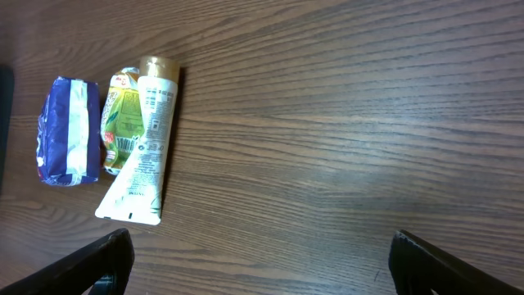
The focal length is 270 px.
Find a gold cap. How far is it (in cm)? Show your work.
Location: (157, 66)
Edge pixels: (140, 64), (178, 72)
Size in pixels = sqrt((178 - 140)^2 + (72 - 64)^2) = 39 px
Actual size ≈ 4.5 cm
Distance from the camera = focal length * actual size / size in pixels = 270 * 4.5 / 39 = 31.2 cm
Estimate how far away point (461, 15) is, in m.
0.223
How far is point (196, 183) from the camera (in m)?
0.333
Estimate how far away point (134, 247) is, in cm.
37.5
